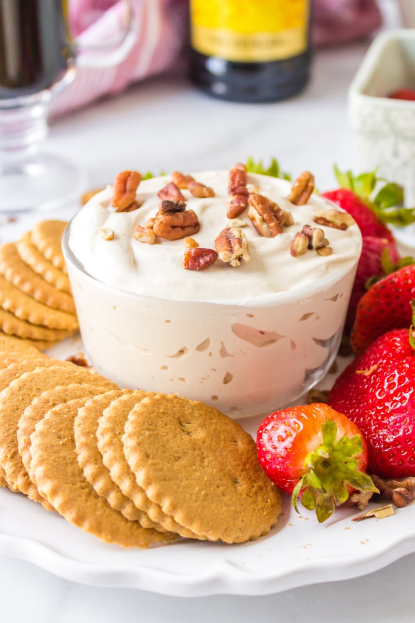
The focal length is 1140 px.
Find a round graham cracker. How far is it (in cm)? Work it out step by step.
Location: (199, 469)
Edges: (134, 407), (268, 531)
Apparent size = sqrt((268 - 134)^2 + (531 - 407)^2) = 183 px
Real size: about 6.4 cm
Depth = focal length * real size / apparent size = 1140 * 6.4 / 183 = 39.9 cm
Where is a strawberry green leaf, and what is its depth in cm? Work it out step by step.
Location: (331, 473)
Edges: (318, 519), (346, 437)
Apparent size = sqrt((346 - 318)^2 + (519 - 437)^2) = 87 px
Real size: about 3.0 cm
Depth = focal length * real size / apparent size = 1140 * 3.0 / 87 = 39.3 cm
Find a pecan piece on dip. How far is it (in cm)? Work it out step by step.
Location: (267, 216)
Edges: (249, 199), (283, 229)
Apparent size = sqrt((283 - 249)^2 + (229 - 199)^2) = 45 px
Real size: about 1.8 cm
Depth = focal length * real size / apparent size = 1140 * 1.8 / 45 = 45.6 cm
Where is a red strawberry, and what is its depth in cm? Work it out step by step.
Location: (314, 457)
Edges: (265, 418), (374, 490)
Apparent size = sqrt((374 - 265)^2 + (490 - 418)^2) = 131 px
Real size: about 4.5 cm
Depth = focal length * real size / apparent size = 1140 * 4.5 / 131 = 39.2 cm
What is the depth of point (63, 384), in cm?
43.7
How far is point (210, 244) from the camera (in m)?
0.44
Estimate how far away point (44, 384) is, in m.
0.43
